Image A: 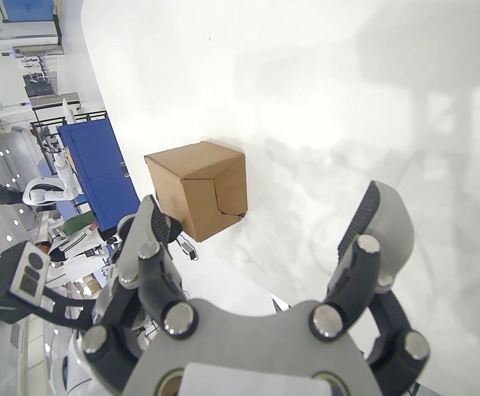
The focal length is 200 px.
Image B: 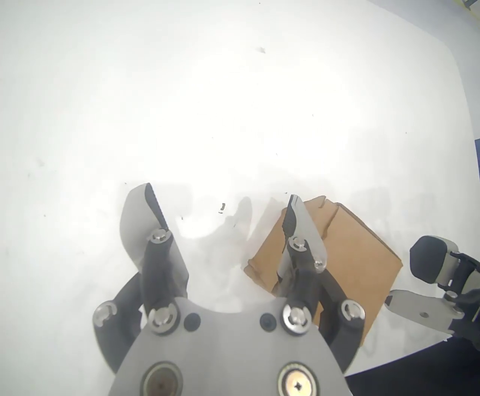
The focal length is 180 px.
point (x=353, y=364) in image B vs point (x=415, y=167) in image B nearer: point (x=353, y=364) in image B
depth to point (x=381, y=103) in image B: 26.0cm
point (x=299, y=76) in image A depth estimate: 14.3cm
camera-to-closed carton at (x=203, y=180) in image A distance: 19.9cm
